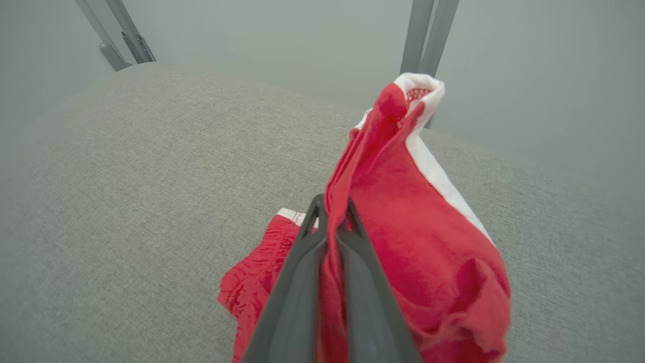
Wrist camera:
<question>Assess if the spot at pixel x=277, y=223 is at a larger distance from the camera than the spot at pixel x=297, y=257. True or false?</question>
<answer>true</answer>
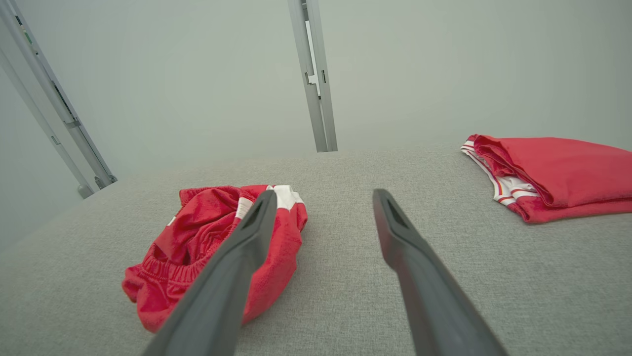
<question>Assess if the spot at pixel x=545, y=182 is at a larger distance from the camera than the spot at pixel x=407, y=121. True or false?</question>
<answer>false</answer>
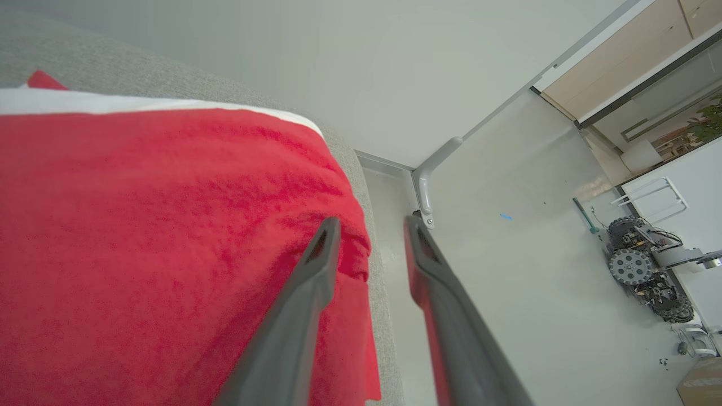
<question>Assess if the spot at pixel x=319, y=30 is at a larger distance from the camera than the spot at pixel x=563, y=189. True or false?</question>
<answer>false</answer>
